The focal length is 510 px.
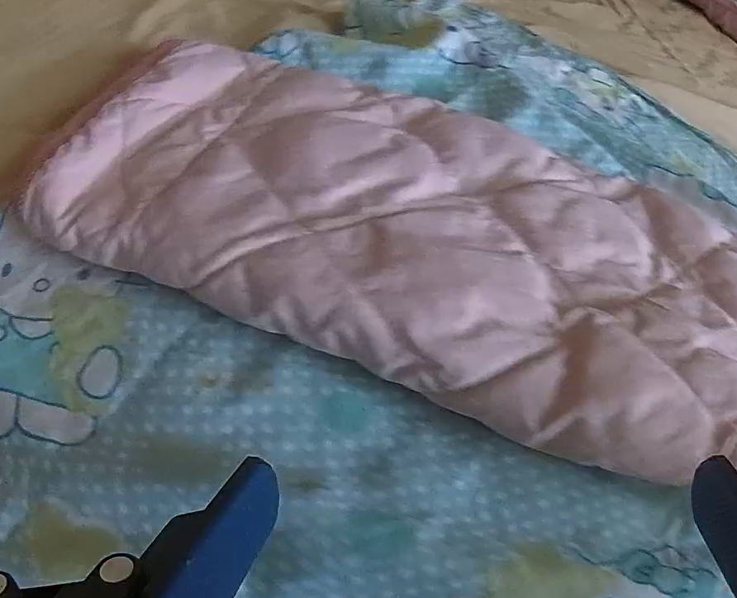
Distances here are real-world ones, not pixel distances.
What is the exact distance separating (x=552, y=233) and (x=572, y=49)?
329mm

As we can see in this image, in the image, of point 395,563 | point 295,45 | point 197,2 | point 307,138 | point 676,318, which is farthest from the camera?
point 197,2

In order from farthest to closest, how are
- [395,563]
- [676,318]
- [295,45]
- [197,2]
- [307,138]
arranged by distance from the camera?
[197,2], [295,45], [307,138], [676,318], [395,563]

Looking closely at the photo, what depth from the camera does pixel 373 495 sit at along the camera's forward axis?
16.3 centimetres

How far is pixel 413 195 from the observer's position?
0.665 ft

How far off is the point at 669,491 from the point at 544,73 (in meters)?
0.325

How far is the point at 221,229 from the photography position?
17.7 centimetres

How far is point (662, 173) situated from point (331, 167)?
9.48 inches

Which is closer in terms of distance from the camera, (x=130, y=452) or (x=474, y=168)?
(x=130, y=452)

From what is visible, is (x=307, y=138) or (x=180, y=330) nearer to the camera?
(x=180, y=330)

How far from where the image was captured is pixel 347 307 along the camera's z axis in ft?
0.536

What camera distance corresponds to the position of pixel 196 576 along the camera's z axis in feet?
0.249

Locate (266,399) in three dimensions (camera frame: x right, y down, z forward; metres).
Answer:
(-0.037, 0.035, 0.177)

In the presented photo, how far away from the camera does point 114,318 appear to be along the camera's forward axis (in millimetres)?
182

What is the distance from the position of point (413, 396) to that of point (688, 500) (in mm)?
128

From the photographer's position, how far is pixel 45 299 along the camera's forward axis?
18.1 centimetres

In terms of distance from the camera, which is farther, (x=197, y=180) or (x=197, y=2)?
(x=197, y=2)

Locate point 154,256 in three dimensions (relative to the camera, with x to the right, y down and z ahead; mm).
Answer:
(-78, -16, 173)

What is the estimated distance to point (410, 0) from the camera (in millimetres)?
415

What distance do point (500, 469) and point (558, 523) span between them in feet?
0.098

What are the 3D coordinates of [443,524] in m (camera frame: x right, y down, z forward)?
(0.023, 0.076, 0.159)

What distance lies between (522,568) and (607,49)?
514 millimetres

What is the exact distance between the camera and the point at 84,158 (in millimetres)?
191
